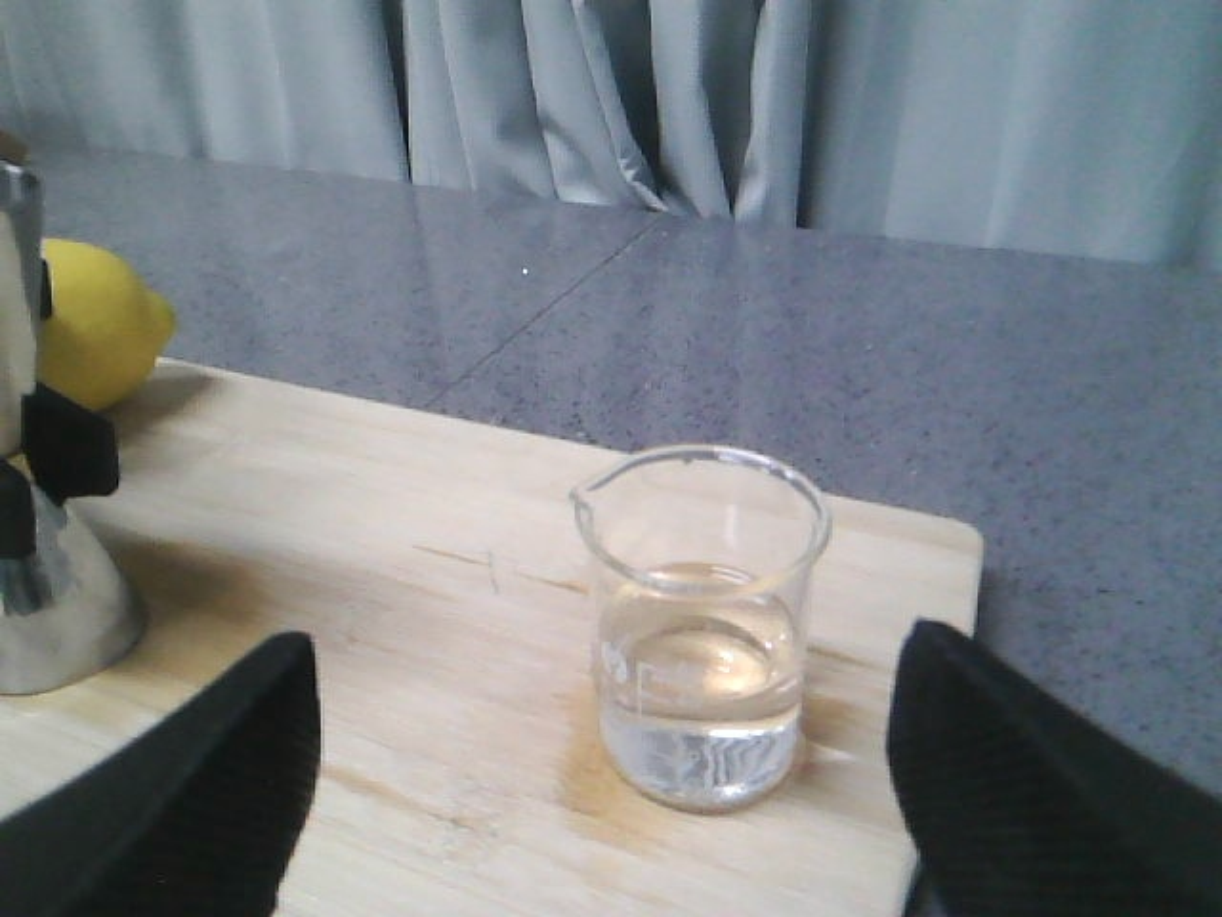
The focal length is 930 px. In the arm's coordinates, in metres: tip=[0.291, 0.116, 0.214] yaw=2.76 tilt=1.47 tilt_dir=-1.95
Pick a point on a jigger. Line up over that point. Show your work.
Jigger: pixel (69, 616)
Spot straight below the gripper: below the picture
Error right in the picture ≈ -0.132 m
Error up in the picture ≈ 0.093 m
Picture right, in the arm's axes = (cos(yaw), sin(yaw)) = (cos(2.76), sin(2.76)) = (-0.928, 0.372)
Picture up, in the arm's axes = (-sin(yaw), cos(yaw)) = (-0.372, -0.928)
Move = error right × picture right + error up × picture up = -0.132 × (-0.928, 0.372) + 0.093 × (-0.372, -0.928) = (0.088, -0.135) m
Goal = tip + move = (0.291, 0.116) + (0.088, -0.135) = (0.379, -0.019) m
Distance to move = √(0.088² + (-0.135)²) = 0.161 m
Already lined up (within 0.02 m)? 0.161 ≥ 0.02, so no
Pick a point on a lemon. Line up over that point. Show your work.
Lemon: pixel (107, 329)
Spot straight below the gripper: below the picture
Error right in the picture ≈ -0.169 m
Error up in the picture ≈ 0.212 m
Picture right, in the arm's axes = (cos(yaw), sin(yaw)) = (cos(2.76), sin(2.76)) = (-0.928, 0.372)
Picture up, in the arm's axes = (-sin(yaw), cos(yaw)) = (-0.372, -0.928)
Move = error right × picture right + error up × picture up = -0.169 × (-0.928, 0.372) + 0.212 × (-0.372, -0.928) = (0.078, -0.260) m
Goal = tip + move = (0.291, 0.116) + (0.078, -0.260) = (0.369, -0.144) m
Distance to move = √(0.078² + (-0.260)²) = 0.271 m
Already lined up (within 0.02 m)? 0.271 ≥ 0.02, so no
